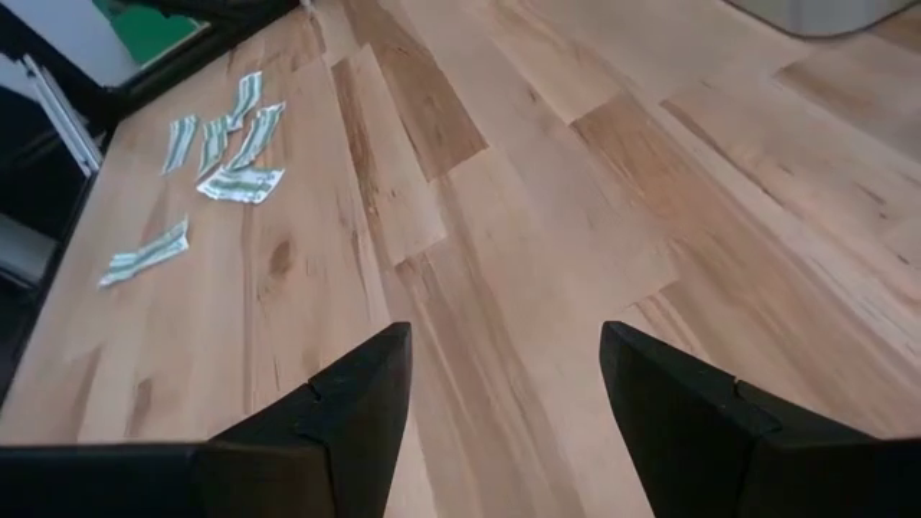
Which direction and how far sideways to align the fingertips with the narrow green-and-white sachet near (125,264) in cm? Number only. Use signs: + is right.
Answer: -29.9
How much more must the gripper move forward for its fingers to be level with the narrow green-and-white sachet near (125,264) in cm? Number only.
Answer: 26.5
